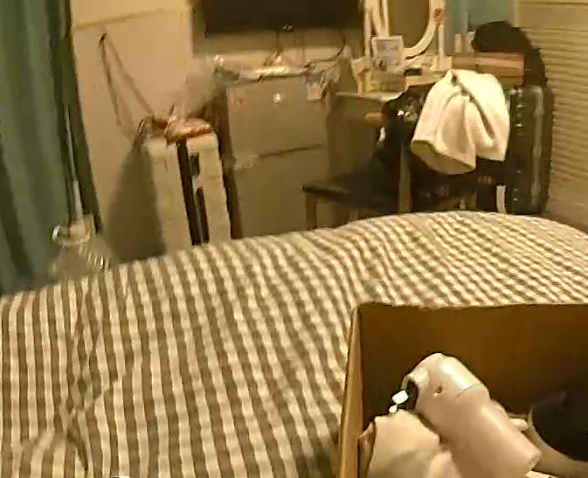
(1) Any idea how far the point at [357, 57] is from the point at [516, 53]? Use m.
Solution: 0.85m
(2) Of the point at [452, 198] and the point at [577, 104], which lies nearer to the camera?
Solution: the point at [452, 198]
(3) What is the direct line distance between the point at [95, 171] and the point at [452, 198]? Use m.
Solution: 1.52m
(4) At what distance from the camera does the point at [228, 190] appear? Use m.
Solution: 2.14m
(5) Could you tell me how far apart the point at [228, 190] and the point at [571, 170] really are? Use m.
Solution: 1.80m
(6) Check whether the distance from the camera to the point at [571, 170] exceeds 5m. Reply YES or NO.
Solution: NO
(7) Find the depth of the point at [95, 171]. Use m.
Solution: 2.26m
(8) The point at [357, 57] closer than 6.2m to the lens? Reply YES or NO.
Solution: YES
